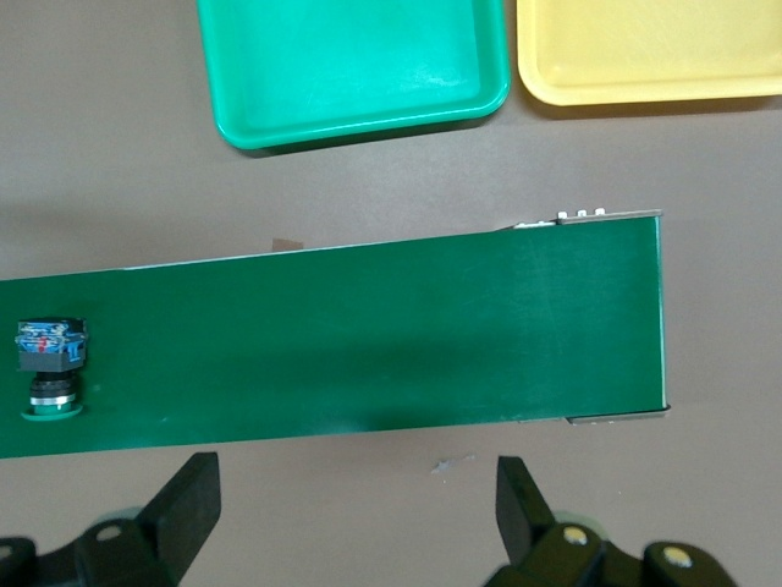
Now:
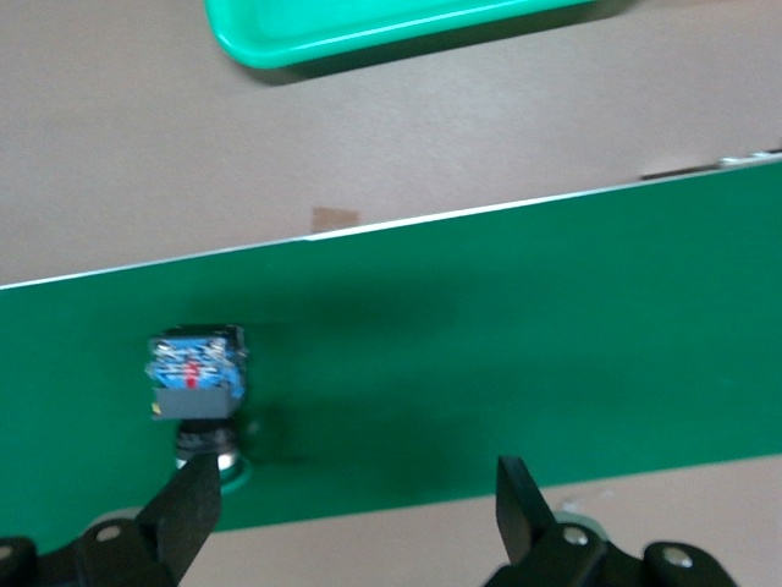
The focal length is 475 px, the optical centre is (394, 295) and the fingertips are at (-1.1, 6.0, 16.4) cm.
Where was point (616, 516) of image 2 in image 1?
[479, 475]
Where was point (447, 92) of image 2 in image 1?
[366, 169]
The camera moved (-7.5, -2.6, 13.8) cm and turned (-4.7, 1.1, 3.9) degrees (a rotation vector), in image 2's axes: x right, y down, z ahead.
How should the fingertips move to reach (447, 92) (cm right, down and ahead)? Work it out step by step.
In image 1: (366, 169)
Lens distortion: small
With the camera's turn undone = (366, 169) rotated by (4.7, -1.1, -3.9) degrees = (346, 129)
Disparity in x = 346 − 447 = -101 px
Pixels from centre = 346 − 394 = -48 px
Depth = (focal length × move right − pixels from centre × move ahead) / disparity = (475 × (-7.5) − (-48) × 13.8) / (-101) = (-3562.5 − (-662.4)) / (-101) = -2900.1 / (-101) = 28.7 cm
Right of the camera ≈ 3.3 cm
Down from the camera ≈ -12.4 cm
From the fingertips = (right, down, depth) − fingertips = (3.3, -12.4, 28.7) − (-1.1, 6.0, 16.4) = (4.4, -18.4, 12.3) cm
Between the fingers? no
